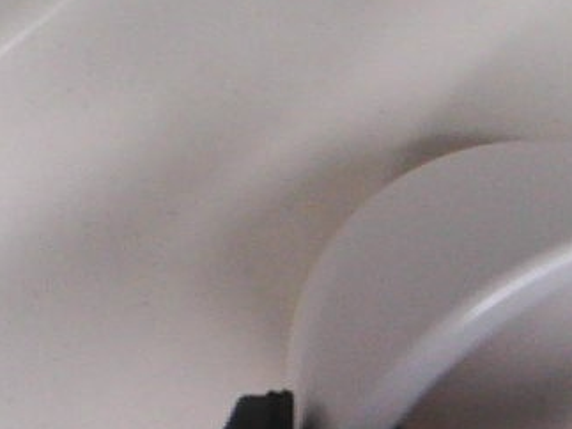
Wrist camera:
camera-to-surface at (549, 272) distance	0.083 m
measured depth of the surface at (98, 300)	0.193 m
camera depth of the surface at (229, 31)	0.195 m
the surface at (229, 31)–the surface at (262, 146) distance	0.027 m
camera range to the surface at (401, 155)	0.191 m
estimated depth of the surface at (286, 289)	0.190 m
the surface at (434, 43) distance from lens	0.193 m
